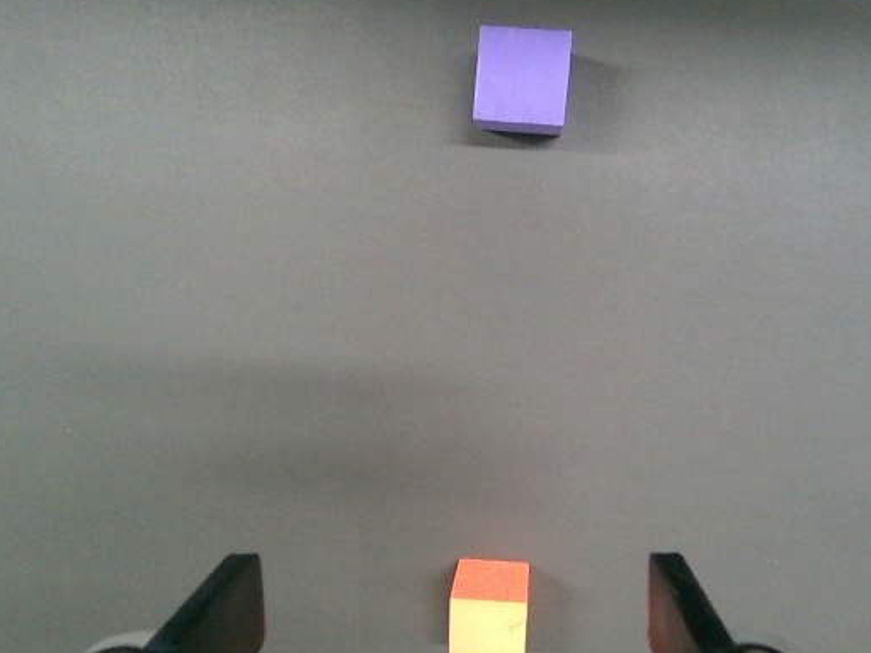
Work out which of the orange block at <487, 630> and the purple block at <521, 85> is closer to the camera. the purple block
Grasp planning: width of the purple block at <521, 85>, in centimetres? ~6.0 centimetres
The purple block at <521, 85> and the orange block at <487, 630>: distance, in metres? ~0.405 metres
